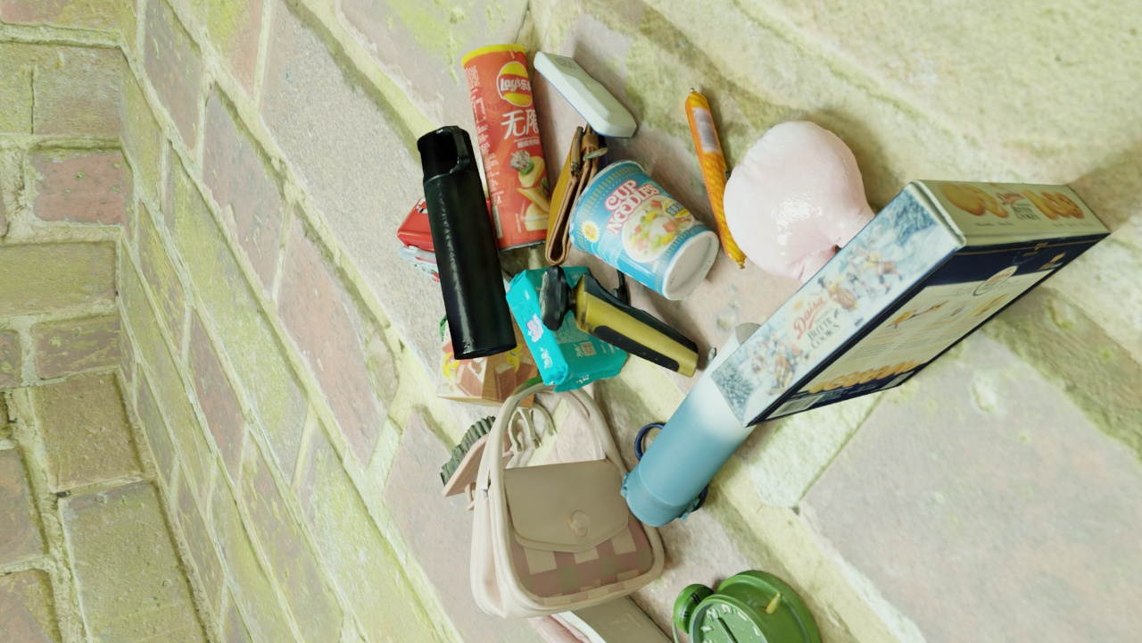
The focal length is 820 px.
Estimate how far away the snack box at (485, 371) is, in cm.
95.6
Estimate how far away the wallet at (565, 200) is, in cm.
79.7
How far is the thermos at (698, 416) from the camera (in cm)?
72.7
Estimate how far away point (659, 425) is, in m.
0.78
